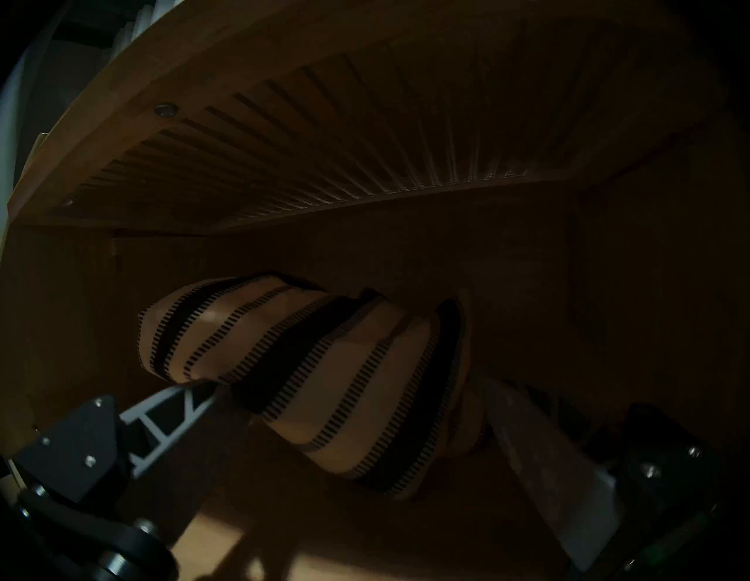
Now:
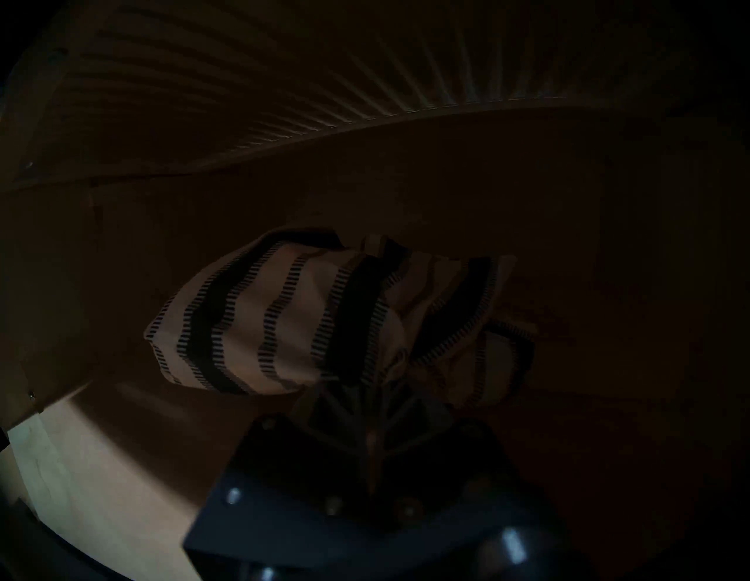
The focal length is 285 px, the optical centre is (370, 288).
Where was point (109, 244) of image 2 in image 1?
[124, 294]
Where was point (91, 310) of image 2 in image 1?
[101, 356]
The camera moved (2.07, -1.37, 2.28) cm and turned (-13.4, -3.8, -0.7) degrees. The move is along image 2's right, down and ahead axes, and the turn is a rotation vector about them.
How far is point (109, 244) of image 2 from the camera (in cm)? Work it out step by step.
Match in image 1: (124, 294)
Lens distortion: too large to triangulate
Depth ≈ 20.9 cm
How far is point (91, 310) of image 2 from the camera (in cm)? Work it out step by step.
Match in image 1: (101, 356)
Lens distortion: too large to triangulate
Depth ≈ 19.6 cm
